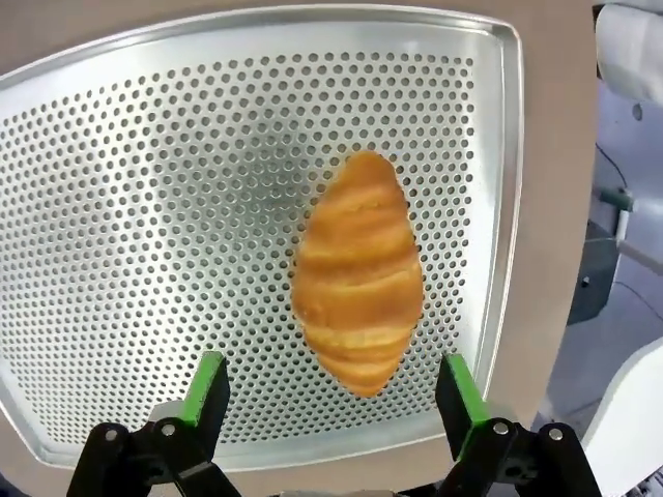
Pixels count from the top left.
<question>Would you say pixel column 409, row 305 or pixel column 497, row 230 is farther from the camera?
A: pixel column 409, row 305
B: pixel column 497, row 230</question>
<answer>B</answer>
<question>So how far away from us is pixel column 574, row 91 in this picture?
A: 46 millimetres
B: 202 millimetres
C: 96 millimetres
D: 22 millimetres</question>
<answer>B</answer>
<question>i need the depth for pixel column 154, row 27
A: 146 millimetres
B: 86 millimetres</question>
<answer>A</answer>
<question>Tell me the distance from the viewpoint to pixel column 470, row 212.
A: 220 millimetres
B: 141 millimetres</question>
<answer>A</answer>
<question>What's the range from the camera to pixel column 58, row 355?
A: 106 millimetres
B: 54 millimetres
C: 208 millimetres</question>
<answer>C</answer>
